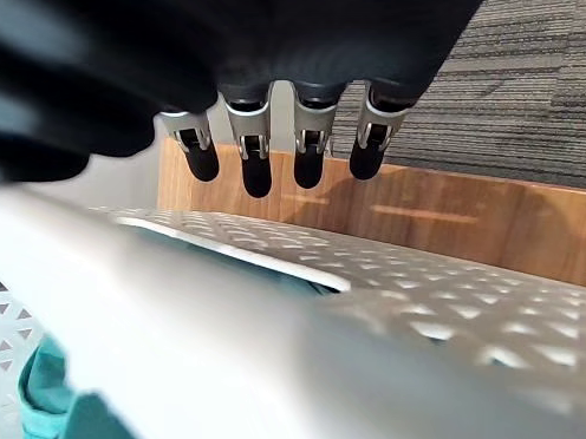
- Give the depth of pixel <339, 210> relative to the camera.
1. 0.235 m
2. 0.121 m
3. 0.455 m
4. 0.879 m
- 1
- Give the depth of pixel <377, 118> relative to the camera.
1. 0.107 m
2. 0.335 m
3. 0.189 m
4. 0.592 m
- 1
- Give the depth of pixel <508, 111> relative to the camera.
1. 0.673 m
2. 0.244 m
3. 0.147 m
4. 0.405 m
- 1
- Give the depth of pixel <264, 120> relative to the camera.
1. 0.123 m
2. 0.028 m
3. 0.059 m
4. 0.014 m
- 1
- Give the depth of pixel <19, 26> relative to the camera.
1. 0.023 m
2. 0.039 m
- 2
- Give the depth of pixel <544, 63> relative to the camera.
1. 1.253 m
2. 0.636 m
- 2
